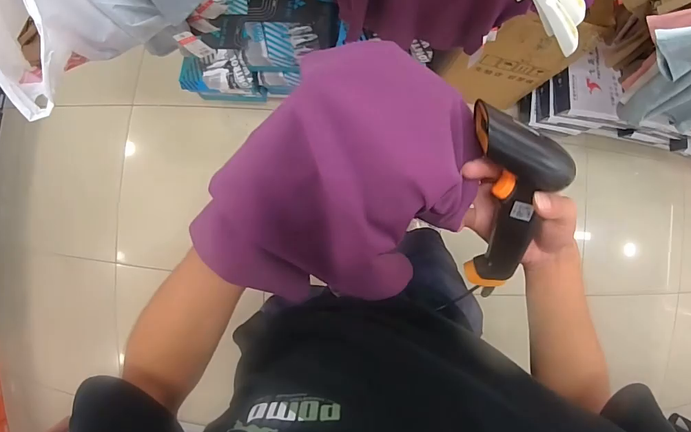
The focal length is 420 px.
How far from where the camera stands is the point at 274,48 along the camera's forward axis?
0.99 metres

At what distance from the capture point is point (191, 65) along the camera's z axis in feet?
3.55

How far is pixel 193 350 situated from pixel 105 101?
128.7cm

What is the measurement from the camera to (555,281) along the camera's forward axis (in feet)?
1.26

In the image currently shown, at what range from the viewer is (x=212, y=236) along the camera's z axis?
338mm

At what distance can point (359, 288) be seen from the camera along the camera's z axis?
1.293ft

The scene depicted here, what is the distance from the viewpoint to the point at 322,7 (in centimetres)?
98.8

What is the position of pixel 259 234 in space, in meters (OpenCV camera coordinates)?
(-0.068, 0.014, 0.329)

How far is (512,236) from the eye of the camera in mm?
349

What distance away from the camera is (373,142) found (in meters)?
0.26

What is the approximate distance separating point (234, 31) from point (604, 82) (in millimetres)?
1082

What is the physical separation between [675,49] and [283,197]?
0.64 metres

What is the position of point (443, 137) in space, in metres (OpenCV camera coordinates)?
(0.067, -0.054, 0.281)

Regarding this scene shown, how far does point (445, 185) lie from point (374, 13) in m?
0.54

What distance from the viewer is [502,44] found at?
91.8 cm

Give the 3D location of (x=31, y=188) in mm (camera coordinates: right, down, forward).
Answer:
(-1221, -99, 1295)
